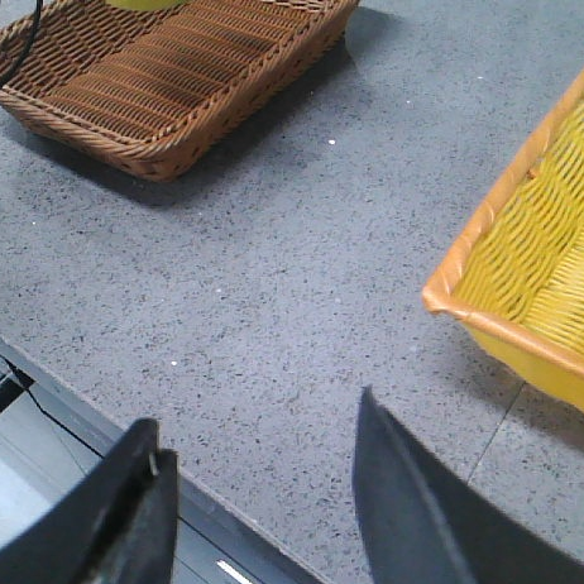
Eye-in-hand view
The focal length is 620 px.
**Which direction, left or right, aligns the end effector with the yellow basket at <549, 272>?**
That's right.

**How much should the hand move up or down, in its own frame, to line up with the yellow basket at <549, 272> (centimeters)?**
The gripper should go 5.3 cm down.

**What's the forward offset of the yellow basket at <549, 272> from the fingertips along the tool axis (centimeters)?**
About 26.4 cm, forward only.

